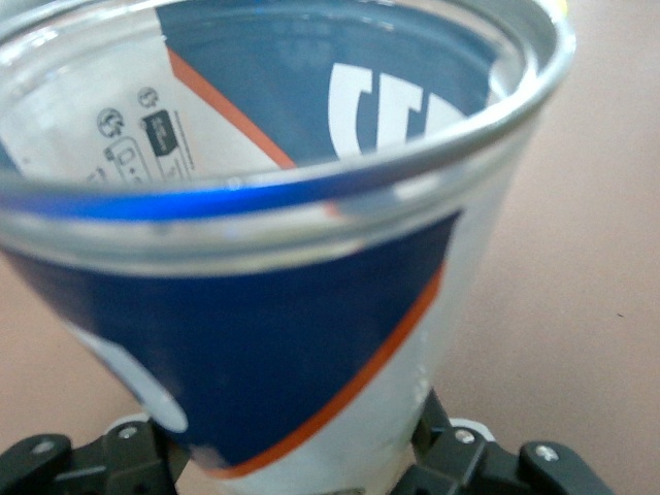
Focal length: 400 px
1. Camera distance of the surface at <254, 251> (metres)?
0.113
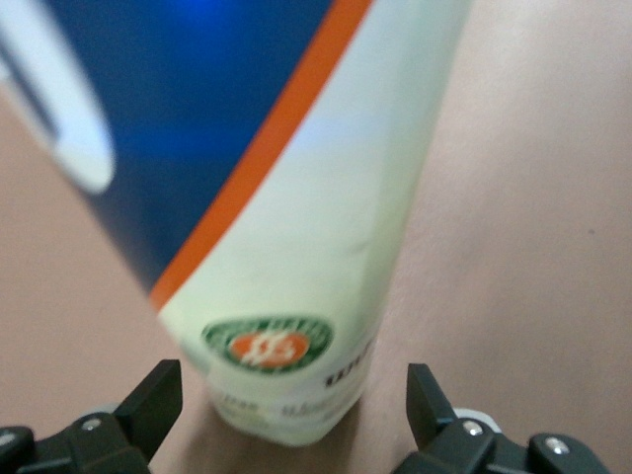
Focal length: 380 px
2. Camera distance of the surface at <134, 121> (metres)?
0.056
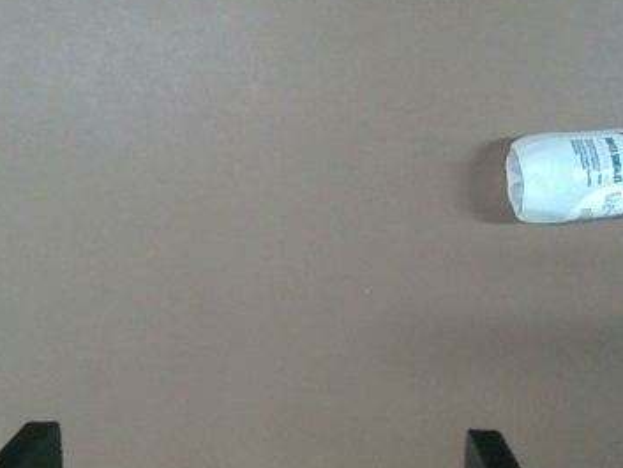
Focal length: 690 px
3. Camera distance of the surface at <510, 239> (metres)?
0.621
